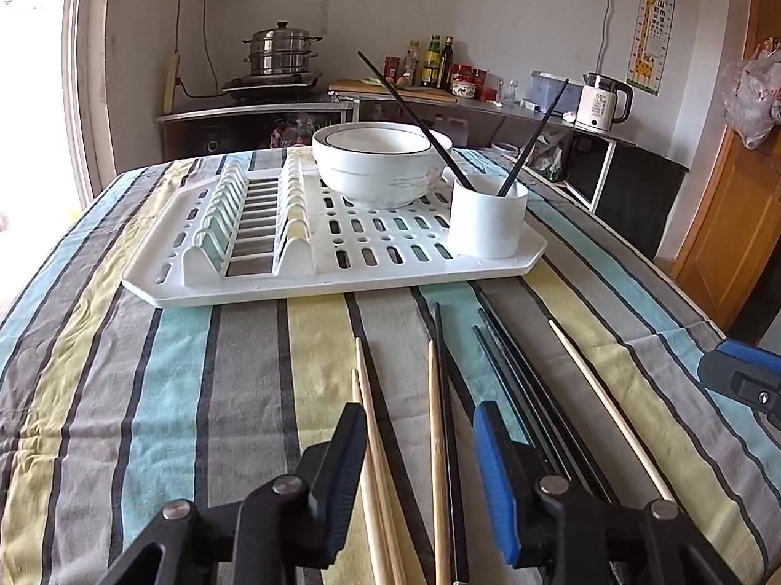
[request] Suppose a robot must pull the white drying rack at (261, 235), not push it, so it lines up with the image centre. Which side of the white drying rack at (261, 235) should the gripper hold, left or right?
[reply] right
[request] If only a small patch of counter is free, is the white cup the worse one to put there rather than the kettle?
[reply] no
